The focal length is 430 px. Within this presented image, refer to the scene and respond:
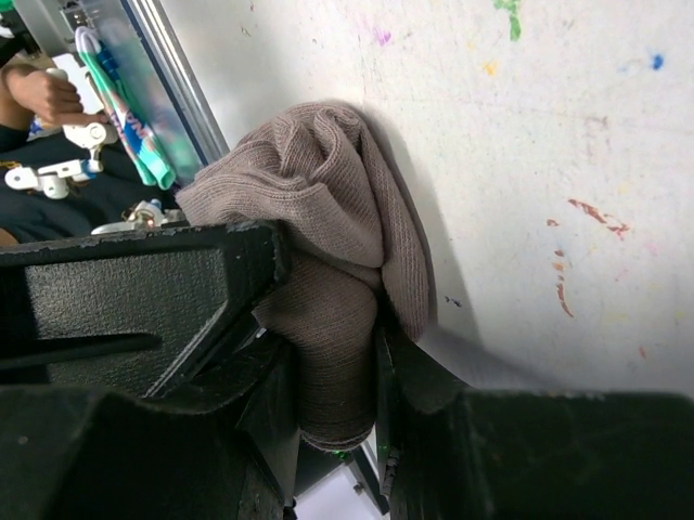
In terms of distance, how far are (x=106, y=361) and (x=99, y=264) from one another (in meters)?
0.022

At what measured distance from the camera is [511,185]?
71 mm

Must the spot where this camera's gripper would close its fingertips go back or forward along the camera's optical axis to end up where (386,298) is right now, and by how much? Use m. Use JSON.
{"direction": "back", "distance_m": 0.028}

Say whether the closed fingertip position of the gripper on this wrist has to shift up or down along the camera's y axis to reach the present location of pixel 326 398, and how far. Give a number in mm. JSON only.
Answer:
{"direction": "down", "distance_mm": 19}

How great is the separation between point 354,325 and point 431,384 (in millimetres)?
35

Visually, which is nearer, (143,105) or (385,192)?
(385,192)

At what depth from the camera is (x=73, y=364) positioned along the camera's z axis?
0.093m

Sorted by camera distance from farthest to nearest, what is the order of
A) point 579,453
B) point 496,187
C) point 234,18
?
1. point 234,18
2. point 496,187
3. point 579,453

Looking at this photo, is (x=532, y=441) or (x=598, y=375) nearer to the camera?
(x=532, y=441)

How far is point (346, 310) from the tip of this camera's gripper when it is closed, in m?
0.041

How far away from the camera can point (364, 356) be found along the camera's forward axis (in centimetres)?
11.5

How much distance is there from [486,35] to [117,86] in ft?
2.150

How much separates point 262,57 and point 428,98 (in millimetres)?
80

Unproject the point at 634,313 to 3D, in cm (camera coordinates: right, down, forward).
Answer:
(4.1, 0.8, 6.2)

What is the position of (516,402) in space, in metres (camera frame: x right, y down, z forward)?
(0.013, 0.011, 0.033)

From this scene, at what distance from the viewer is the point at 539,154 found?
63mm

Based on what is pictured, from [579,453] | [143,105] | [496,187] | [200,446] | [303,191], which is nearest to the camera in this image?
[579,453]

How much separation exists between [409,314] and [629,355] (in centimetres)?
5.7

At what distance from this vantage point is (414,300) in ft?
0.374

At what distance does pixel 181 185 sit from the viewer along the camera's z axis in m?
0.628

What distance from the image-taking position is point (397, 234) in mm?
105

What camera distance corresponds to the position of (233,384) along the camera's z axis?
79 mm

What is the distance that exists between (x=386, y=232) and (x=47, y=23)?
1019 mm

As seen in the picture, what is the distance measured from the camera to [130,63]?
0.420 meters

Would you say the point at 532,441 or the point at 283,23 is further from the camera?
the point at 283,23

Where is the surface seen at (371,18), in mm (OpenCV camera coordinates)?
(3, -46, 81)

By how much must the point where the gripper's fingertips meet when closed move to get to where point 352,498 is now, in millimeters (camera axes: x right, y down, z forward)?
(1, 360, 515)
